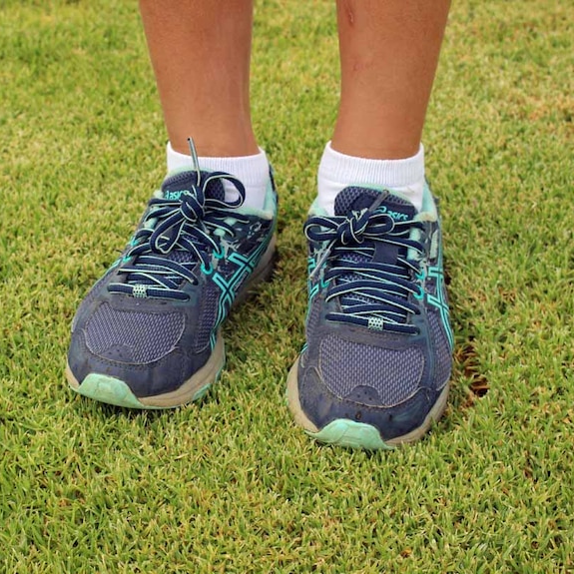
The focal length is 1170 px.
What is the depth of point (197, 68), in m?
0.77
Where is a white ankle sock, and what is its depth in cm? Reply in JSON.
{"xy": [369, 176], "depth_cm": 76.3}
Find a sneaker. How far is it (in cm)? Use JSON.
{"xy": [373, 322], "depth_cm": 73.3}
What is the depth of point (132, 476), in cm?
72.0
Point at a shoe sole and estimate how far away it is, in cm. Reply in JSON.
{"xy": [192, 384], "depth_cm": 76.2}
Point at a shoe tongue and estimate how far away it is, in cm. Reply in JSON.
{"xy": [377, 248], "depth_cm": 76.0}
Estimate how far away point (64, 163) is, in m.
1.03
